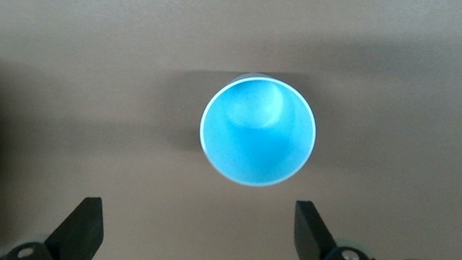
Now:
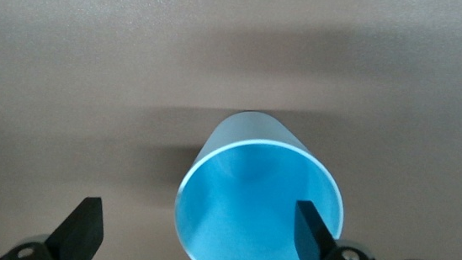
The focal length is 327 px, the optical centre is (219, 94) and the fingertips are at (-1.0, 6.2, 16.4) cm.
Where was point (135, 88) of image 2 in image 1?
[166, 56]
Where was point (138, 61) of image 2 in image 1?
[169, 35]
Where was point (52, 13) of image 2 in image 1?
out of view
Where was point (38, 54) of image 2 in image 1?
[93, 30]
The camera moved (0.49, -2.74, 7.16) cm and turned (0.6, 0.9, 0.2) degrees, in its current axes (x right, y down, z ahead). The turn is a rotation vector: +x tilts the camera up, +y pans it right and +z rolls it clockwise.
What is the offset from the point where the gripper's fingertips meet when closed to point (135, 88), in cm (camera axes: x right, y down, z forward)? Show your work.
In image 1: (166, 56)
Lens distortion: small
With the camera's turn undone = (166, 56) rotated by (-0.6, -0.9, -0.2) degrees = (161, 60)
Parallax in y = 60 − 88 = -28 px
Pixels from centre = 60 − 94 = -34 px
Depth = (focal length × move down − pixels from centre × move ahead) ÷ parallax = (327 × (-2.74) − (-34) × 7.16) ÷ (-28) = (-895.98 − (-243.44)) ÷ (-28) = -652.54 ÷ (-28) = 23.3 cm
Right of the camera = (x − centre x) × depth ÷ focal length = (135 − 219) × 23.3 ÷ 327 = -6.0 cm
Down from the camera = (y − centre y) × depth ÷ focal length = (88 − 94) × 23.3 ÷ 327 = -0.4 cm
Offset = (right, down, depth) − fingertips = (-6.0, -0.4, 23.3) − (-1.0, 6.2, 16.4) = (-5.0, -6.6, 6.9) cm
Between the fingers? no
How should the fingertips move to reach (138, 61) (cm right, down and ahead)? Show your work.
In image 1: (169, 35)
Lens distortion: small
With the camera's turn undone = (169, 35) rotated by (-0.6, -0.9, -0.2) degrees = (164, 39)
Parallax in x = 164 − 138 = 26 px
Pixels from centre = 164 − 219 = -55 px
Depth = (focal length × move right − pixels from centre × move ahead) ÷ parallax = (327 × 0.49 − (-55) × 7.16) ÷ 26 = (160.23 − (-393.8)) ÷ 26 = 554.03 ÷ 26 = 21.3 cm
Right of the camera = (x − centre x) × depth ÷ focal length = (138 − 219) × 21.3 ÷ 327 = -5.3 cm
Down from the camera = (y − centre y) × depth ÷ focal length = (61 − 94) × 21.3 ÷ 327 = -2.1 cm
Offset = (right, down, depth) − fingertips = (-5.3, -2.1, 21.3) − (-1.0, 6.2, 16.4) = (-4.3, -8.3, 4.9) cm
Between the fingers? no
